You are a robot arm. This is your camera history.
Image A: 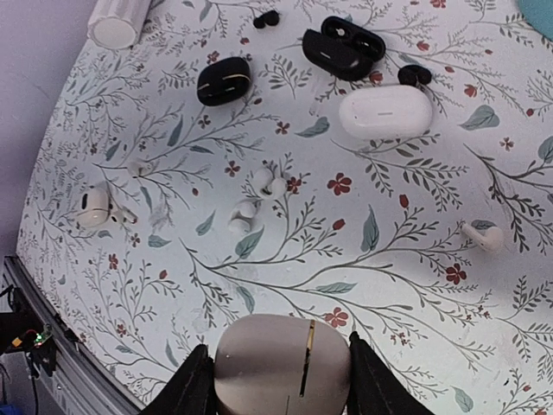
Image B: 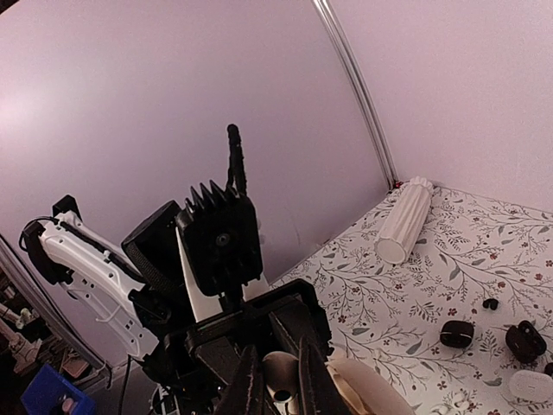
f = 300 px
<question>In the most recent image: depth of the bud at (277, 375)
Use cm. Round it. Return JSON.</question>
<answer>{"result_cm": 7}</answer>
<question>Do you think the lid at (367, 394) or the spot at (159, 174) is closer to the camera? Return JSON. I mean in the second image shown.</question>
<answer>{"result": "lid at (367, 394)"}</answer>
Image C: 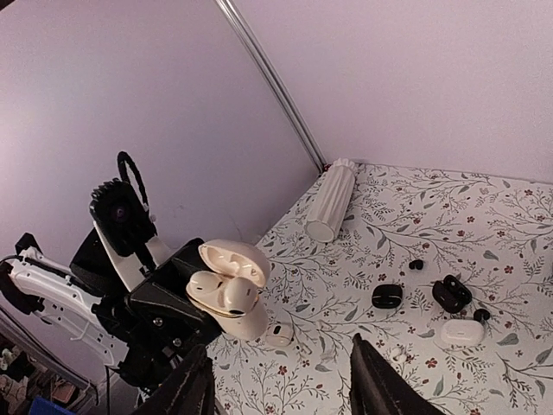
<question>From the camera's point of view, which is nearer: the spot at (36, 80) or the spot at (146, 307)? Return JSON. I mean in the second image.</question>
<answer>{"result": "spot at (146, 307)"}</answer>
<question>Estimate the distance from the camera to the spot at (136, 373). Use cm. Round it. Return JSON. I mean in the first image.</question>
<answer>{"result_cm": 26}</answer>
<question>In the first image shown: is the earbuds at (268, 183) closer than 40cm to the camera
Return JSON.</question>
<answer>{"result": true}</answer>
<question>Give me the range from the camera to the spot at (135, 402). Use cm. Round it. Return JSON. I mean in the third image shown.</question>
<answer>{"result_cm": 54}</answer>
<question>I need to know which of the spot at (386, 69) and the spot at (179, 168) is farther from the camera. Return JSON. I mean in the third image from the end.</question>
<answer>{"result": "spot at (179, 168)"}</answer>
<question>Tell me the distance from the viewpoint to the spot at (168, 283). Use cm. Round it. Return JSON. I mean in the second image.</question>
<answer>{"result_cm": 21}</answer>
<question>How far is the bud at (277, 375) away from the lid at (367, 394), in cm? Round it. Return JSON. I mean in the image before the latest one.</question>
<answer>{"result_cm": 4}</answer>
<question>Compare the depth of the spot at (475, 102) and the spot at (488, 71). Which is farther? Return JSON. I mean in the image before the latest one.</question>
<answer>{"result": "spot at (475, 102)"}</answer>
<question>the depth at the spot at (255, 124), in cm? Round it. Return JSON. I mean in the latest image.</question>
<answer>{"result_cm": 85}</answer>
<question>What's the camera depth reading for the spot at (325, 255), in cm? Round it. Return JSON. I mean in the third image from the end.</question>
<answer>{"result_cm": 21}</answer>
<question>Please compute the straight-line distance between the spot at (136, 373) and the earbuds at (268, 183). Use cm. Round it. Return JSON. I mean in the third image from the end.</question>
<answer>{"result_cm": 25}</answer>
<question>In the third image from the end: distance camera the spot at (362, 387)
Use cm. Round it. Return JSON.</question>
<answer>{"result_cm": 7}</answer>
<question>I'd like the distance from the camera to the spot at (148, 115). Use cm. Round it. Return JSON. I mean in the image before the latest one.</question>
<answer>{"result_cm": 59}</answer>
